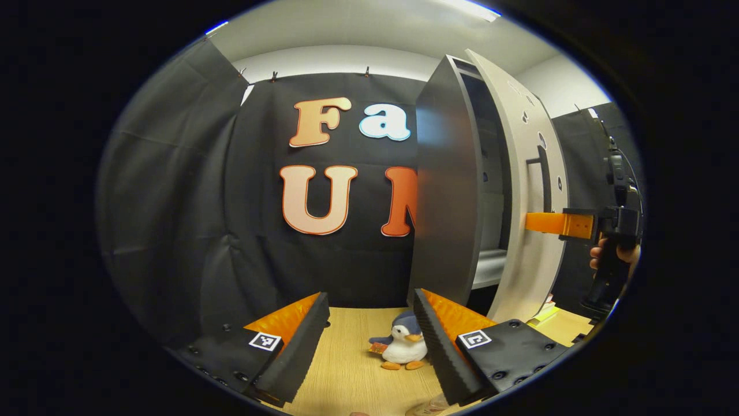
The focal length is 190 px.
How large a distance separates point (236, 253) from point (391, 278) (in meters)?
0.669

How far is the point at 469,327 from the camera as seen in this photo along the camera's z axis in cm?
7.8

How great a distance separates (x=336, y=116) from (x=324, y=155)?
22.9 cm

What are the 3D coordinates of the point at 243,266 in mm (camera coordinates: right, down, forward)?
(-552, 268, 627)

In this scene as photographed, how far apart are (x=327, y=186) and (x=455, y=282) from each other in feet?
1.938

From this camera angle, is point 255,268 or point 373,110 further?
point 373,110

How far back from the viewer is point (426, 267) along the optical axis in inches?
19.34

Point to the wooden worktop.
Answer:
(346, 370)

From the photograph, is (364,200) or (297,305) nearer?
(297,305)

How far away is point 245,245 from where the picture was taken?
643 mm

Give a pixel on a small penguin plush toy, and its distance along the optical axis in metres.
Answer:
[404,346], 0.344 metres

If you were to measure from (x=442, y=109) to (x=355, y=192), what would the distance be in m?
0.469

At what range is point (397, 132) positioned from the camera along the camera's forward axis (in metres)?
0.762

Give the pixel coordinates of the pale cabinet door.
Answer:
[537,190]

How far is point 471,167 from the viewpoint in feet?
0.991

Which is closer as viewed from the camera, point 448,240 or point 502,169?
point 448,240

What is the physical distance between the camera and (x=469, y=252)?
0.984 feet

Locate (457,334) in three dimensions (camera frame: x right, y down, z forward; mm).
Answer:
(47, 77, 73)

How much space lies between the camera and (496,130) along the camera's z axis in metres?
0.608

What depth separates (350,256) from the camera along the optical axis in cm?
72.1
